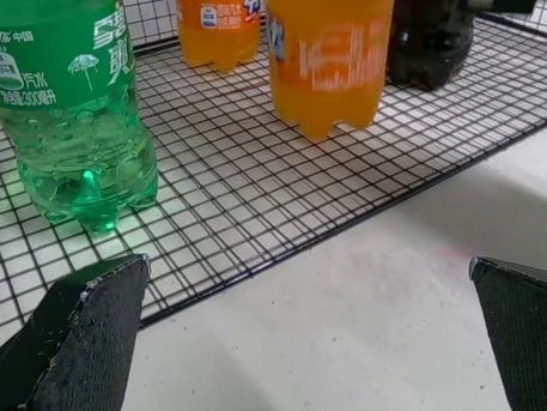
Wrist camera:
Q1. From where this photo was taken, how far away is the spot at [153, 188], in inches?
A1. Close to 9.3 inches.

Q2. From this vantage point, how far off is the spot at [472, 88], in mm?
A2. 341 millimetres or so.

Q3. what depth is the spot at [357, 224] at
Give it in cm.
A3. 22.7 centimetres, roughly.

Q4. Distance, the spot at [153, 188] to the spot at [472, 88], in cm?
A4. My estimate is 23.9 centimetres.

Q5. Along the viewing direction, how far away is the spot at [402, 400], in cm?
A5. About 15.6 centimetres from the camera.

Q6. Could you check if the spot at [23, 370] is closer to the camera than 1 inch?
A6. no

